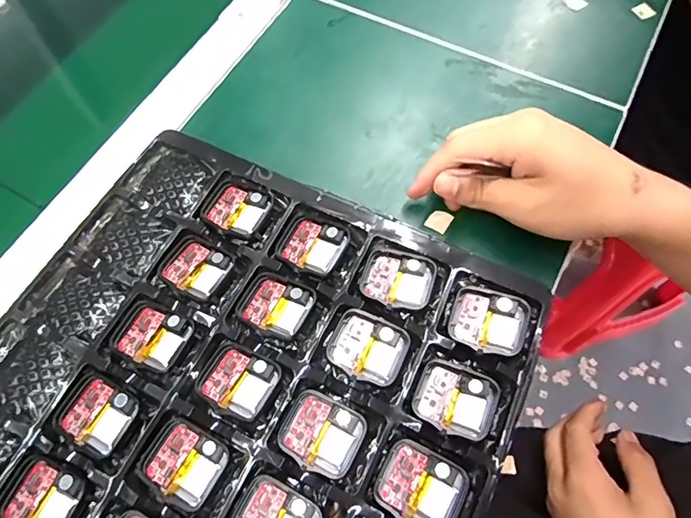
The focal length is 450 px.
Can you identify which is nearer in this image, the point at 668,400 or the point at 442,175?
the point at 442,175

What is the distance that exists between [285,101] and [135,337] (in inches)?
8.55

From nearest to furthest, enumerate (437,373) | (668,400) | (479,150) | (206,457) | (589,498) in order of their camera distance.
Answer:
(206,457), (437,373), (479,150), (589,498), (668,400)

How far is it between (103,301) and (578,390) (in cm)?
98.4

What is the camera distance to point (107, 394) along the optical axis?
0.812 ft

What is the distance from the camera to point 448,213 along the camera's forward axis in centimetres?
32.2

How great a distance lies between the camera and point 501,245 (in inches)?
12.73

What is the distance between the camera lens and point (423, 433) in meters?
0.246

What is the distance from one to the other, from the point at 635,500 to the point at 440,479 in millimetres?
188

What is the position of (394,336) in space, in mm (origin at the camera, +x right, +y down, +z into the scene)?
(28, 45, 262)

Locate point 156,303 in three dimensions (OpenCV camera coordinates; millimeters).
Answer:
(-115, 27, 270)

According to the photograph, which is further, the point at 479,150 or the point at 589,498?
the point at 589,498

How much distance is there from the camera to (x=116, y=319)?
268 millimetres

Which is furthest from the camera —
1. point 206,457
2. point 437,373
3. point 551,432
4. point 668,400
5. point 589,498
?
point 668,400

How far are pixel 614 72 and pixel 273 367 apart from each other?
0.362 m

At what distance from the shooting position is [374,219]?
29.2 cm

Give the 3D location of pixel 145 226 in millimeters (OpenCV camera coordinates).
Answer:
(-133, -21, 297)

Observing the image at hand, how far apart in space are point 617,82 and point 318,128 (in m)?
0.243

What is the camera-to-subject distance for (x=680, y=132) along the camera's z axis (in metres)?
0.542

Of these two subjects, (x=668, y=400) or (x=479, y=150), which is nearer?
(x=479, y=150)

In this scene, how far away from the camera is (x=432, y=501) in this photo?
0.747 ft

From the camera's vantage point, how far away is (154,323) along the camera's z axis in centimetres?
26.4

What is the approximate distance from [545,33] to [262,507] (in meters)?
0.431
